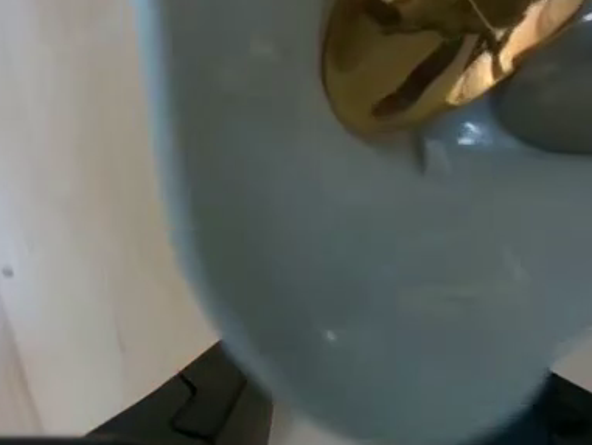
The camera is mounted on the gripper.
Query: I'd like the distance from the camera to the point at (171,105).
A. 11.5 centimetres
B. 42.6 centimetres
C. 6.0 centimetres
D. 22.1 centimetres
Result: A
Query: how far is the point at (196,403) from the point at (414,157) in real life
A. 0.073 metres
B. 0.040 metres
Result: A
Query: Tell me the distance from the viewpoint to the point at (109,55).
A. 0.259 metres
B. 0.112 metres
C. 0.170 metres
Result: B
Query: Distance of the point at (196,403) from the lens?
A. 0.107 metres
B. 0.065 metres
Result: B
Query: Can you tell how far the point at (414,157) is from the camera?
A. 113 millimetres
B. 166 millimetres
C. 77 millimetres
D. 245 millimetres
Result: A
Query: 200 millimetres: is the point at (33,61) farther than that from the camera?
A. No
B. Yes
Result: A
